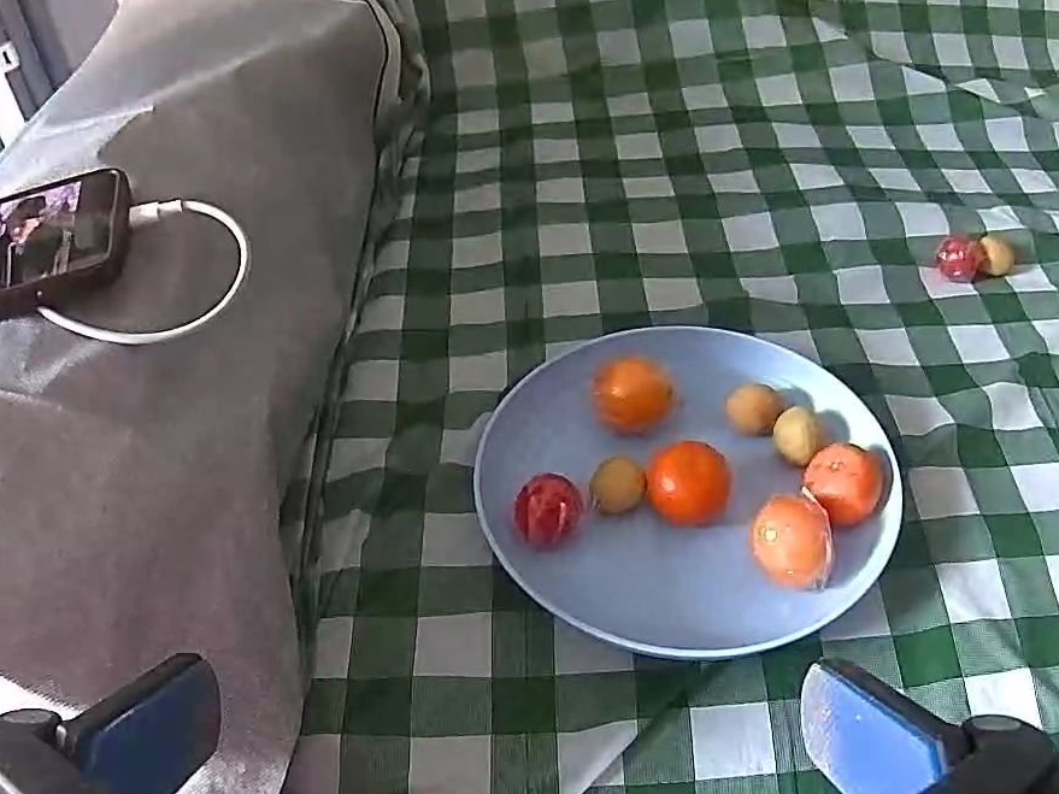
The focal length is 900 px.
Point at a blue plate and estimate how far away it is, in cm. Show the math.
Pixel: (652, 587)
Endpoints: (475, 492), (902, 492)
Apparent span = 902 - 475 = 427 px
Real span: about 19.6 cm
Depth = focal length * real span / apparent span = 900 * 19.6 / 427 = 41.3 cm
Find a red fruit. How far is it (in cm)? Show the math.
Pixel: (545, 505)
Endpoints: (530, 544), (563, 478)
Apparent span = sqrt((563 - 530)^2 + (544 - 478)^2) = 74 px
Real span: about 3.3 cm
Depth = focal length * real span / apparent span = 900 * 3.3 / 74 = 40.1 cm
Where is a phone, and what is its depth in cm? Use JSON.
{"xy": [30, 250], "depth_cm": 31.5}
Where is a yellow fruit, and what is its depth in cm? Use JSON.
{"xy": [799, 434], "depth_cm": 41.1}
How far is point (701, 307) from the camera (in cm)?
50.6
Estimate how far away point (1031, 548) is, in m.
0.375
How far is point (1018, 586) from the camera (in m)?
0.363
